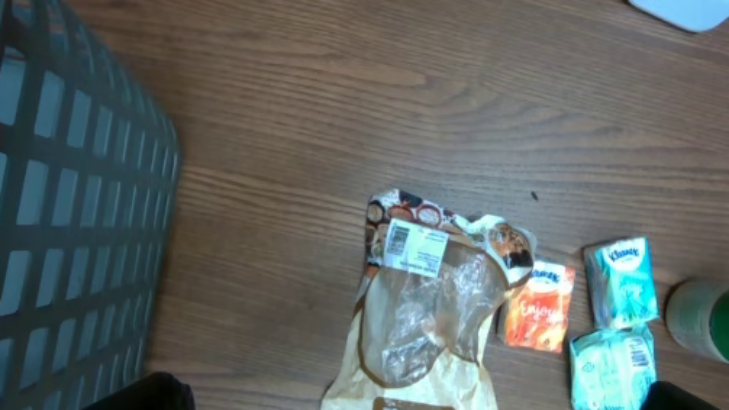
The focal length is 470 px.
> Is the white printed label at (415, 244) more than 2 centimetres wide, edge to edge? Return a boolean.
true
> Looking at this photo, what's the depth of the tan bag (cm)?
37.5
> Depth of the white printed label at (415, 244) from the viewer (cm)?
37.8
